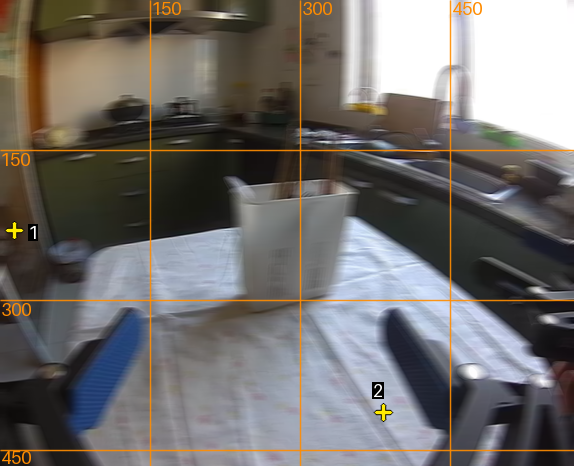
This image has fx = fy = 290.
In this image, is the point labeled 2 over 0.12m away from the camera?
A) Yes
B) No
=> A
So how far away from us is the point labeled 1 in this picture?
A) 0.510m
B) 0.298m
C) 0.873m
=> C
